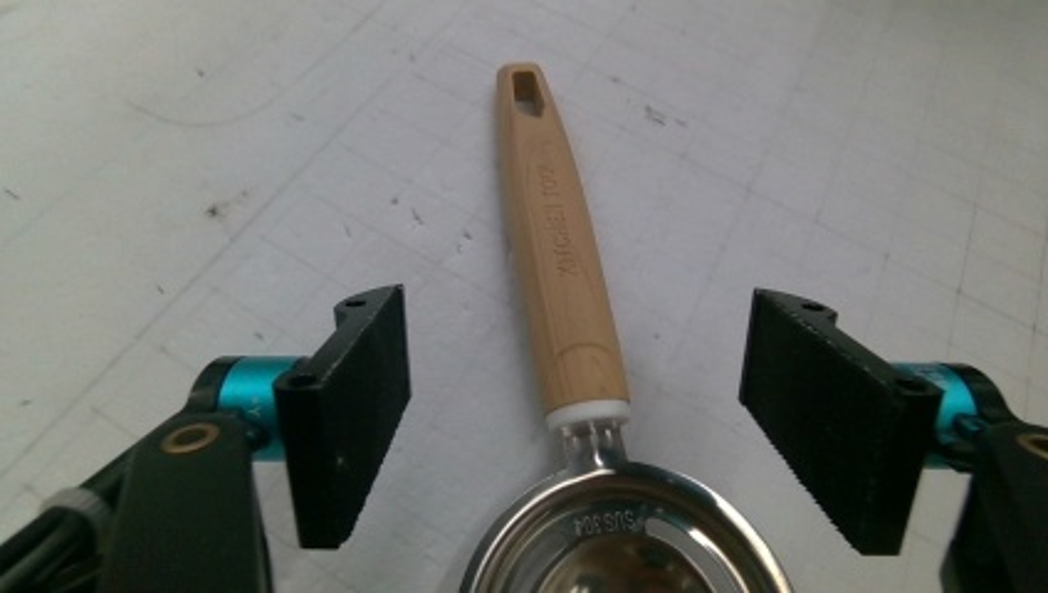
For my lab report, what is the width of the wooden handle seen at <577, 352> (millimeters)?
Approx. 22 millimeters.
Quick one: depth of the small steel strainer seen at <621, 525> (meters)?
Approx. 0.12 meters.
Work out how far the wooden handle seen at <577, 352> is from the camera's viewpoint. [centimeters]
Approx. 13 centimeters.
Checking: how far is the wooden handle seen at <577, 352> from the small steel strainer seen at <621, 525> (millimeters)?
Approx. 40 millimeters.
